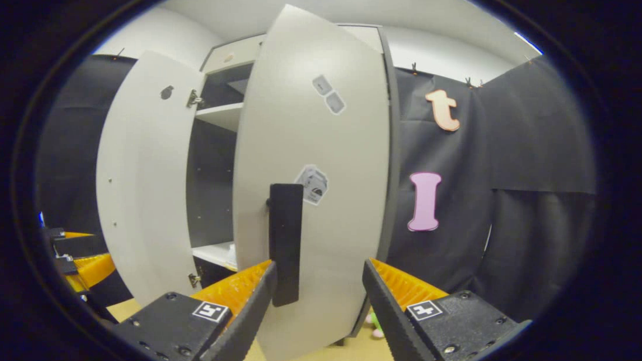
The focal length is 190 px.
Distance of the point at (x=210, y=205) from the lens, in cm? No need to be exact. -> approximately 51 centimetres
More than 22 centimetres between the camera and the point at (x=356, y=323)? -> yes
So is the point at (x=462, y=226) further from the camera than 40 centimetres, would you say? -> yes
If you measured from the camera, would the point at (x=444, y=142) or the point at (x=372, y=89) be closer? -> the point at (x=372, y=89)
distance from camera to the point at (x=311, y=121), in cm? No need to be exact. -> approximately 27 centimetres
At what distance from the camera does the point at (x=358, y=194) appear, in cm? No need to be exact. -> approximately 30 centimetres
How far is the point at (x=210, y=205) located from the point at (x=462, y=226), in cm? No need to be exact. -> approximately 112 centimetres
